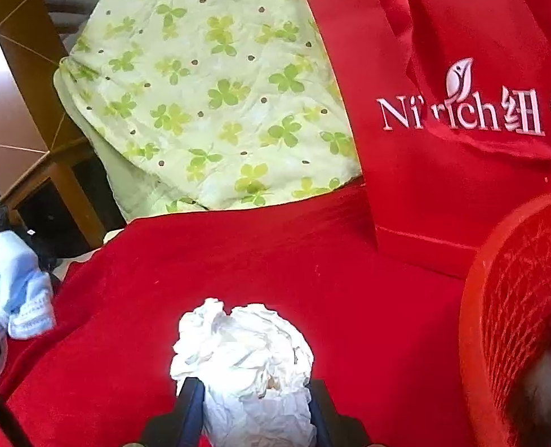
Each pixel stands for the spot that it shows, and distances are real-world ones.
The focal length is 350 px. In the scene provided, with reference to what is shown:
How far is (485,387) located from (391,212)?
30.4 cm

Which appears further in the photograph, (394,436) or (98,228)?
(98,228)

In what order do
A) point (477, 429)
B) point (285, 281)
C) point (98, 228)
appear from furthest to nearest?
point (98, 228), point (285, 281), point (477, 429)

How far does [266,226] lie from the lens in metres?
0.705

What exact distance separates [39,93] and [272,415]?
1354mm

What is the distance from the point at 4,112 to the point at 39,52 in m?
0.290

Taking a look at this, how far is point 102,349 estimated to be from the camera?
1.647 ft

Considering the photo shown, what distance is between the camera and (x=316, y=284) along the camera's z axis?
0.431 m

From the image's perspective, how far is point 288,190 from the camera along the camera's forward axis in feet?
2.954

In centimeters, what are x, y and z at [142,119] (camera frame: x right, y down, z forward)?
(-42.5, -36.0, 105.0)

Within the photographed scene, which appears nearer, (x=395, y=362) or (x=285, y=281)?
(x=395, y=362)

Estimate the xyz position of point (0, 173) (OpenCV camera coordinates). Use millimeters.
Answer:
(-1051, -261, 1034)

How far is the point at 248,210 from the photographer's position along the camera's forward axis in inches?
32.31

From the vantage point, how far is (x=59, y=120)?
106.3 centimetres

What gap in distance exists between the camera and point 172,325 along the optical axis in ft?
1.592

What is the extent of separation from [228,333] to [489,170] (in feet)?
0.881

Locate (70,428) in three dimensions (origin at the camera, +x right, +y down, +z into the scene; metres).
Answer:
(-0.277, 0.263, 0.342)

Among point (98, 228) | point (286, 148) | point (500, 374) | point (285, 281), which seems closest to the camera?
point (500, 374)

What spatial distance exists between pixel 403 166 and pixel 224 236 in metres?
0.475

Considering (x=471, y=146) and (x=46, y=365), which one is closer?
(x=471, y=146)

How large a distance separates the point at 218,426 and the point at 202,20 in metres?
1.132

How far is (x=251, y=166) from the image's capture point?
94.4 cm

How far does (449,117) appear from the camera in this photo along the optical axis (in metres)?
0.276
